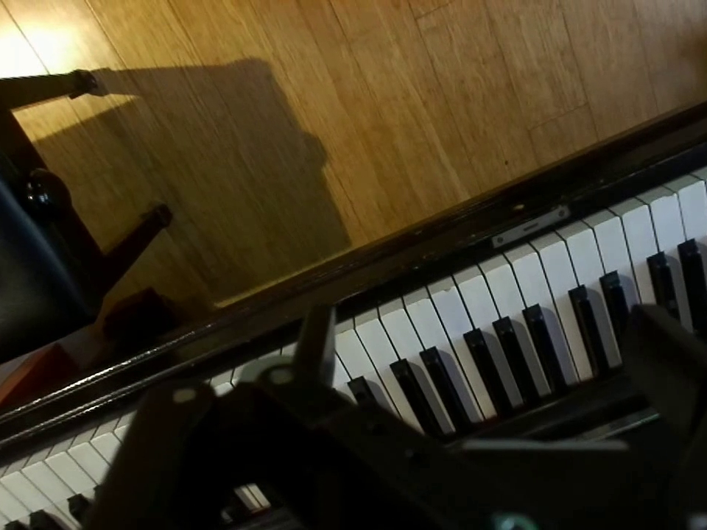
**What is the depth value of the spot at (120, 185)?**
Maybe 116.3 centimeters.

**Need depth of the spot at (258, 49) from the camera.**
I'd say 106.7 centimeters.

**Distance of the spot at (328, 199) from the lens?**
The depth is 118.1 centimeters.

